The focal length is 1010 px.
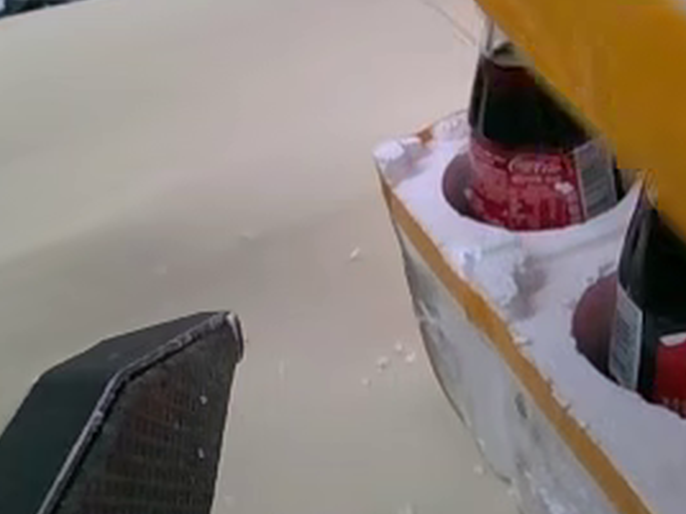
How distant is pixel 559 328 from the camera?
295mm

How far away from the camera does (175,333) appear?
9.4 centimetres

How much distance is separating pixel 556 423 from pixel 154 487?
0.21m

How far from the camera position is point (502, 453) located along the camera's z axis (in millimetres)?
348

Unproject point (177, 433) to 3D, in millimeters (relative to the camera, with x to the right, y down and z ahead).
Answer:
(-14, 15, 86)

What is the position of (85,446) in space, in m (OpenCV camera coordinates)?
(-0.017, 0.013, 0.071)

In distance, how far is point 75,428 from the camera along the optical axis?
0.07m

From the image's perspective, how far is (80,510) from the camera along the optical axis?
0.07 metres

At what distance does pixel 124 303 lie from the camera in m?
0.48

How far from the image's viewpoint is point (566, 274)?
314 mm

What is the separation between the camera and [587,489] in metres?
0.27

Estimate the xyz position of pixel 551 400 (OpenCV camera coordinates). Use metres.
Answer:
(0.058, 0.040, 0.274)

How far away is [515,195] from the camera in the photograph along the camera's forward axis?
328 mm

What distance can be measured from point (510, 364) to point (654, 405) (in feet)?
0.17
